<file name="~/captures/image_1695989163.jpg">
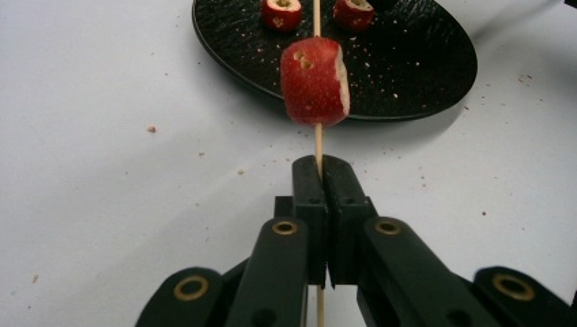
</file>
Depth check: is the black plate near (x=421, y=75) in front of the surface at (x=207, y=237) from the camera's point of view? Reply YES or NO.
NO
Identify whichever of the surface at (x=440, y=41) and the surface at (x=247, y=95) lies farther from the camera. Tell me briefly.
It's the surface at (x=440, y=41).
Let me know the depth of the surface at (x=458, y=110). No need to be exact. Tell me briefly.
Looks like 8 in.
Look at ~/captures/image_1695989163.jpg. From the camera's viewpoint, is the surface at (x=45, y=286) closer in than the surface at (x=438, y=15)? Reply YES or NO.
YES
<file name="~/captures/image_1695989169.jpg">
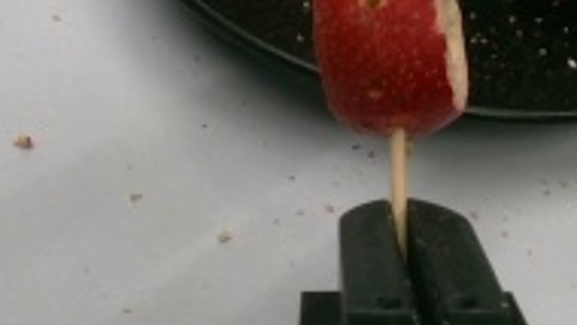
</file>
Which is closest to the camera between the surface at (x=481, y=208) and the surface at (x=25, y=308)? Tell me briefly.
It looks like the surface at (x=25, y=308) is nearer.
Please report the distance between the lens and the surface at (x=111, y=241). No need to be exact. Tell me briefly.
Maybe 6 in.
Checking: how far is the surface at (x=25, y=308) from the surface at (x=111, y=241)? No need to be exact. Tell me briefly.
Approximately 1 in.
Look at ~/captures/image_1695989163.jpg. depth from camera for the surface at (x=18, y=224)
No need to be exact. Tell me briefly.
Roughly 5 in.
